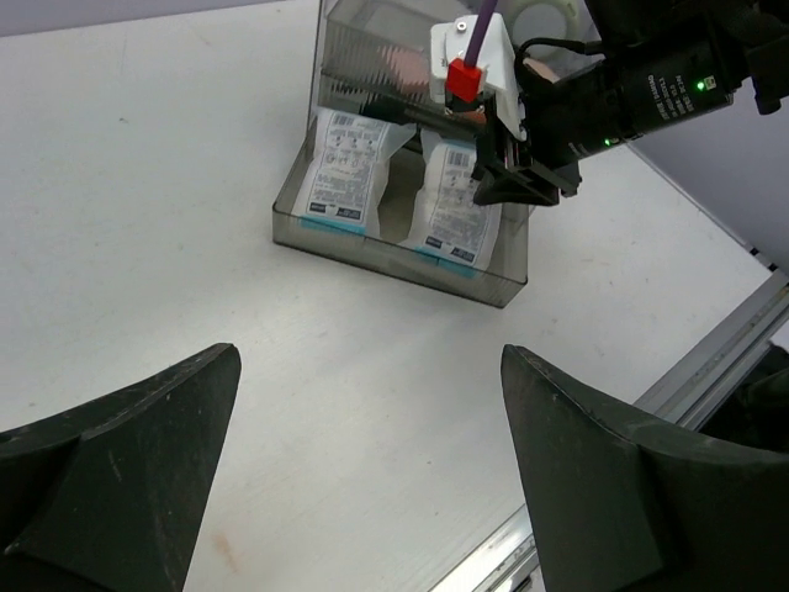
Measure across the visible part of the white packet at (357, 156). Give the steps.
Actual span ≈ 10.6 cm
Edges: (339, 227), (367, 119)
Span in pixels = √((367 - 339)² + (227 - 119)²) = 112 px
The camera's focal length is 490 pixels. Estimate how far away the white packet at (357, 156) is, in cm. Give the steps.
Distance from the camera = focal length × actual span / span in pixels = 490 × 10.6 / 112 = 46.4 cm
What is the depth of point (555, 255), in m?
0.539
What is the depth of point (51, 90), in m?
0.503
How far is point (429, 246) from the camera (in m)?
0.446
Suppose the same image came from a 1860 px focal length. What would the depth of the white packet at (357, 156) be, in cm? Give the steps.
Distance from the camera = focal length × actual span / span in pixels = 1860 × 10.6 / 112 = 176.0 cm
